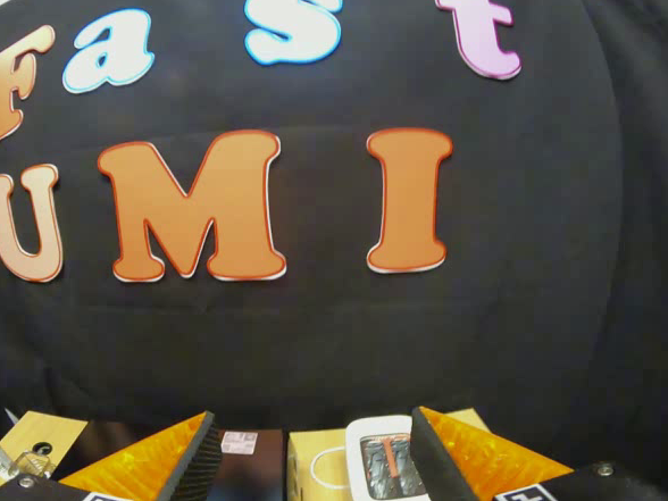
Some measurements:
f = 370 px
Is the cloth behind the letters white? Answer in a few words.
No, it's black.
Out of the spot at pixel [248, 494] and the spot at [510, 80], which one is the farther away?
spot at [510, 80]
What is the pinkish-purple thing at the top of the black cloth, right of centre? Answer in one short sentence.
It is a cut-out letter t.
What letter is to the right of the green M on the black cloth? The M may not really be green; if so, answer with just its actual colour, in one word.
Orange
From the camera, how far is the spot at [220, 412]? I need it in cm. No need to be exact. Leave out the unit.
74
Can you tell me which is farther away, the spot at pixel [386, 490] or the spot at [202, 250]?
spot at [202, 250]
